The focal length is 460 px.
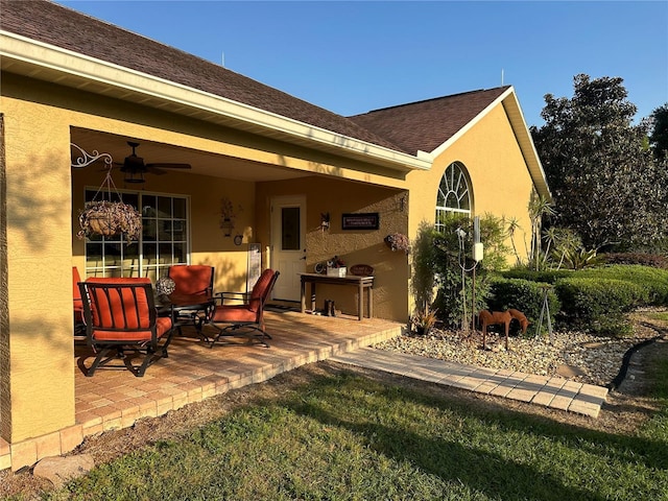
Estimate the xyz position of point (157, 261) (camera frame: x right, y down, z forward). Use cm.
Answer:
(-342, 21, 888)

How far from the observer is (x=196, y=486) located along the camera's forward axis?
3.12 m

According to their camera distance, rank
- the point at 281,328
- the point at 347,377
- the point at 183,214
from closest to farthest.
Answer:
the point at 347,377, the point at 281,328, the point at 183,214

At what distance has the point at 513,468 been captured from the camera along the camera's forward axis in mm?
3439

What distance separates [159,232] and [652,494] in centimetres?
827

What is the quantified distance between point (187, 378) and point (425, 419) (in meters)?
2.58

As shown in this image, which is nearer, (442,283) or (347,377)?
(347,377)

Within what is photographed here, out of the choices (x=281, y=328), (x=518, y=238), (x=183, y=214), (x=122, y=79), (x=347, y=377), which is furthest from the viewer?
(x=518, y=238)

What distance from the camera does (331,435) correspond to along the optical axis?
3.98 m

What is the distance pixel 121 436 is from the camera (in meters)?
3.87

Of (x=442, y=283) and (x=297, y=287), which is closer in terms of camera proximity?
(x=442, y=283)

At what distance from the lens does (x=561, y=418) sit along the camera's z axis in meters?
4.52

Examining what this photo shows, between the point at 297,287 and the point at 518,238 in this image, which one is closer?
the point at 297,287

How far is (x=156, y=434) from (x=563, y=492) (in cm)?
318

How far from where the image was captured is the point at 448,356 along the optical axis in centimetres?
690

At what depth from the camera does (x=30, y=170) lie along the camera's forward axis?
3410 mm

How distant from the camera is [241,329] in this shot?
7695 mm

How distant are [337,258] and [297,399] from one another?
477 cm

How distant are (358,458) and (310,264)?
6.40 metres

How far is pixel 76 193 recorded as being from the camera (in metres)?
7.50

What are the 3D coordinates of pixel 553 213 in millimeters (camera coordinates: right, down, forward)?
(6755, -1139, 14102)

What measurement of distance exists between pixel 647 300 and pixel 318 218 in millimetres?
6867

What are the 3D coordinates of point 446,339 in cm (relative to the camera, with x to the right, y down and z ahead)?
(194, 155, 795)
